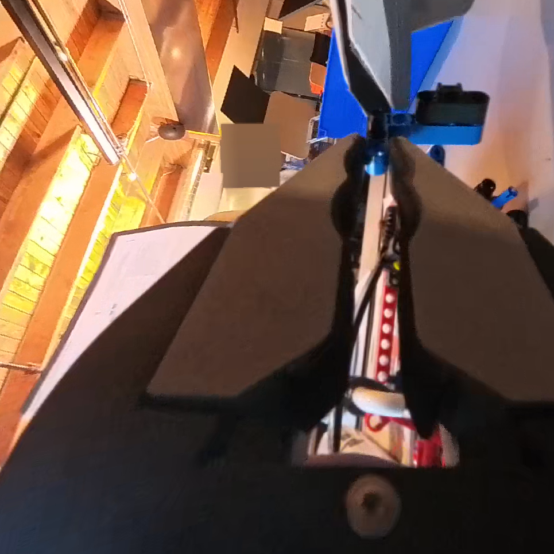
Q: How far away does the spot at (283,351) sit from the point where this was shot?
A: Maybe 0.076m.
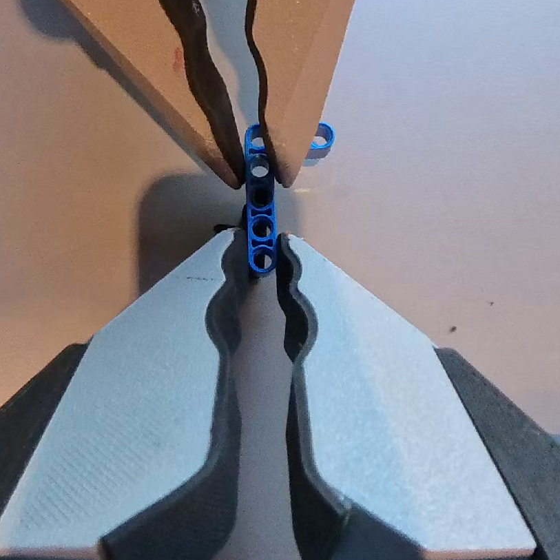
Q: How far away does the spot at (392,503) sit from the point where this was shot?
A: Maybe 0.069m.
